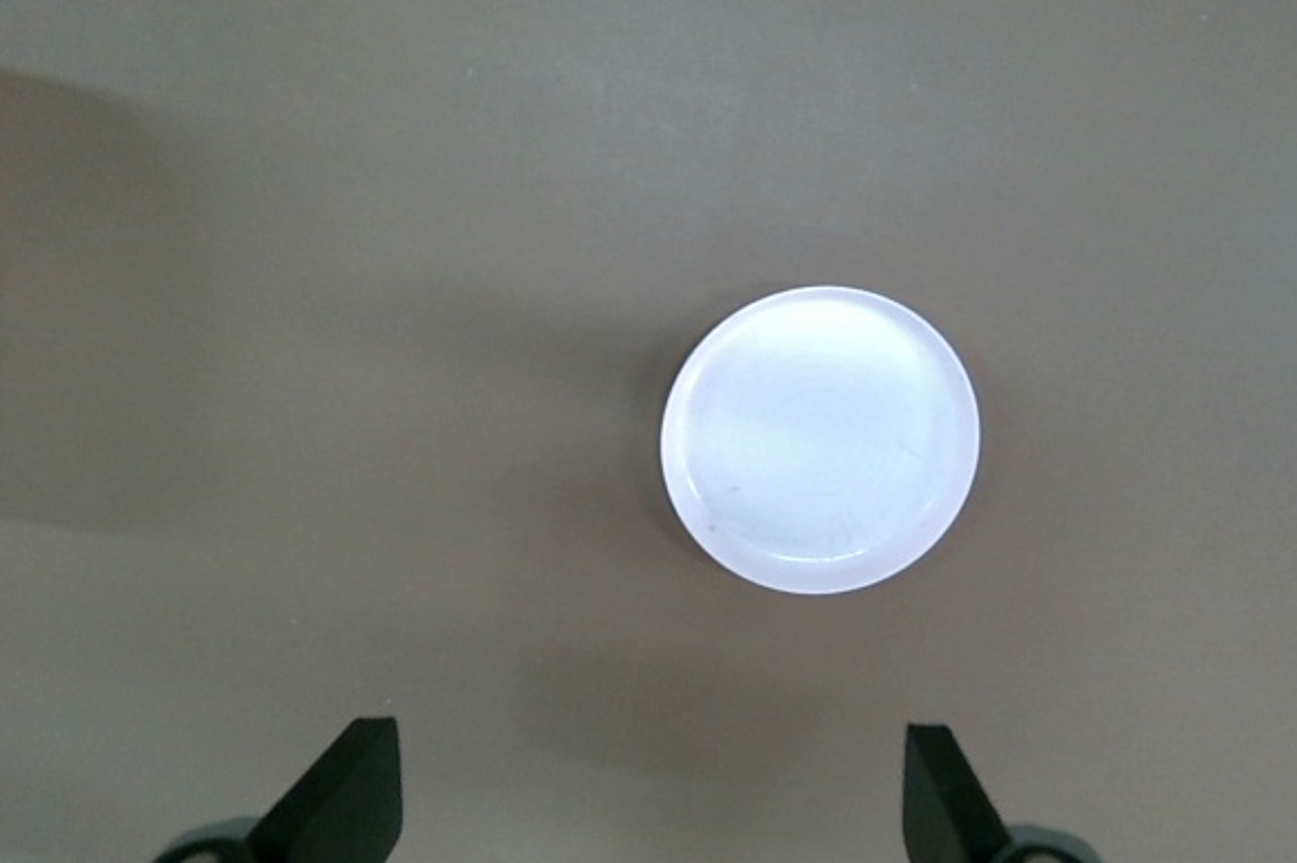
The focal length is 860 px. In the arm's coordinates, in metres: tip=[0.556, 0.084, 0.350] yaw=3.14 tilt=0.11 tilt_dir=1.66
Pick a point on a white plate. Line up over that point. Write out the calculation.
White plate: pixel (824, 414)
Going straight down, the gripper lands at: (686, 401)
Gap right in the picture ≈ 0.080 m
Gap up in the picture ≈ -0.011 m
Picture right, in the arm's axes = (cos(yaw), sin(yaw)) = (cos(3.14), sin(3.14)) = (-1.000, 0.002)
Picture up, in the arm's axes = (-sin(yaw), cos(yaw)) = (-0.002, -1.000)
Move = gap right × picture right + gap up × picture up = 0.080 × (-1.000, 0.002) + (-0.011) × (-0.002, -1.000) = (-0.080, 0.011) m
Goal = tip + move = (0.556, 0.084) + (-0.080, 0.011) = (0.476, 0.095) m
Distance to move = √((-0.080)² + 0.011²) = 0.081 m
Already lined up (within 0.02 m)? 0.081 ≥ 0.02, so no
